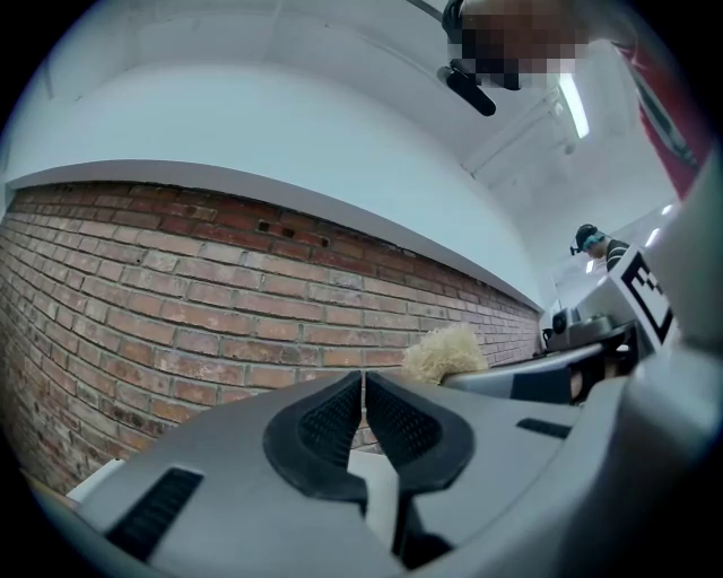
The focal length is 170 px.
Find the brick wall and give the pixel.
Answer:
[170,304]

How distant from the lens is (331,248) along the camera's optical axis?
1.841ft

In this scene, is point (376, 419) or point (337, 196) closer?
point (376, 419)

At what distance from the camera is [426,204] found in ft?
2.268

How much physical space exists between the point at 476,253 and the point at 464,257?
0.524 ft

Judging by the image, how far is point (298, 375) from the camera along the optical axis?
1.291ft

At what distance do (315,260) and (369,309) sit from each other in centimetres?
23.7

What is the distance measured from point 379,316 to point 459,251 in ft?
1.574

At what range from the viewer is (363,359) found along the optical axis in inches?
19.26

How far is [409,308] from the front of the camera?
0.641 metres

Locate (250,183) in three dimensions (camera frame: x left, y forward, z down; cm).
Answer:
(30.9, 37.9, -29.4)

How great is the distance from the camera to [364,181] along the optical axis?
539 millimetres

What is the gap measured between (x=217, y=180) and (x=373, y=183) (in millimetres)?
502

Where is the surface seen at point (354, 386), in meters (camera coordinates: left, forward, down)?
(0.005, 0.102, 0.063)

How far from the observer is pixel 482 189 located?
162.2cm

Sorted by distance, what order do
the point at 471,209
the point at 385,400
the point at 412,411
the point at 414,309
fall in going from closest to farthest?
the point at 412,411, the point at 385,400, the point at 414,309, the point at 471,209

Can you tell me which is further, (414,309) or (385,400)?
(414,309)

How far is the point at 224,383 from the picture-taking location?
0.305 metres
